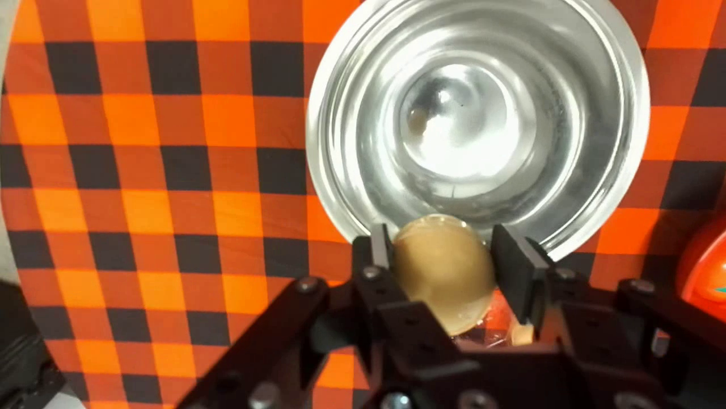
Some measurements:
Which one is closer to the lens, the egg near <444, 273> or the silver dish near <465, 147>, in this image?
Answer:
Should be the egg.
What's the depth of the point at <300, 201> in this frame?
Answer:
Estimated at 0.353 m.
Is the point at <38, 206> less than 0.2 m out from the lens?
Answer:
no
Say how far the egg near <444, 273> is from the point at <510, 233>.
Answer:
approx 0.032 m
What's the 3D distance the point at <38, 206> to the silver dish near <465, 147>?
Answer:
Estimated: 0.378 m.
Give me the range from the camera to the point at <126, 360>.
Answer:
The depth is 0.429 m.
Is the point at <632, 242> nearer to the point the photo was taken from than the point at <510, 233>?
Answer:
no
